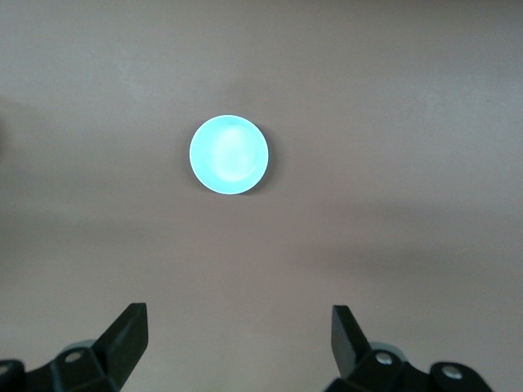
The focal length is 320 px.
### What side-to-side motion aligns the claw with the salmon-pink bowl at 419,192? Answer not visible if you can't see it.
not visible

